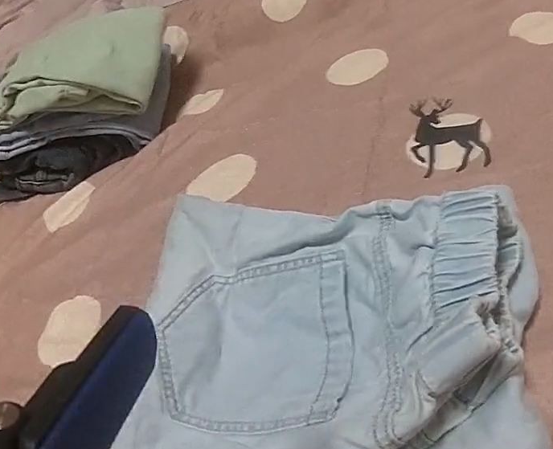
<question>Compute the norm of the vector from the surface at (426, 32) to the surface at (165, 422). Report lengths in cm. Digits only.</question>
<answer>45.0</answer>
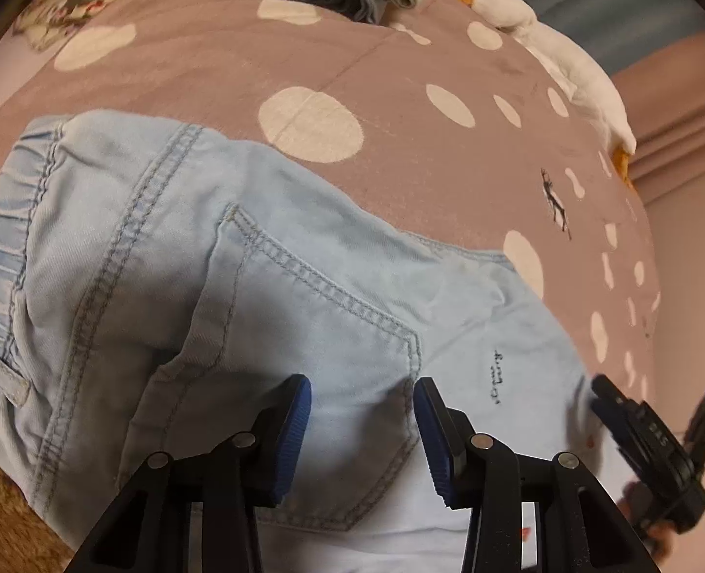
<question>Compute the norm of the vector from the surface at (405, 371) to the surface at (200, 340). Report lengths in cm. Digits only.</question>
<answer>8.5</answer>
